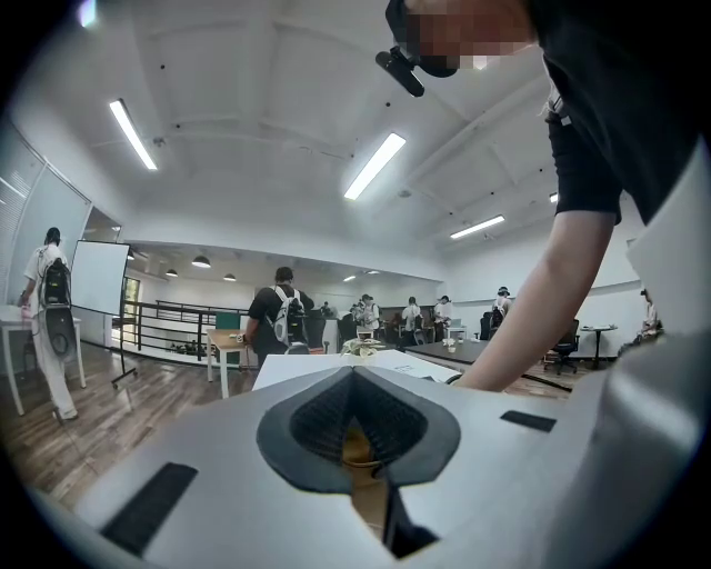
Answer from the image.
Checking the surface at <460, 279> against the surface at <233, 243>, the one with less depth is the surface at <233, 243>.
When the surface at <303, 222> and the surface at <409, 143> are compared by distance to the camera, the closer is the surface at <409, 143>.
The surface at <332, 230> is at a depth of 3.68 m.
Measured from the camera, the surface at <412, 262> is 4.69 m away.
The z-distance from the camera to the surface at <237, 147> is 2.10 m.
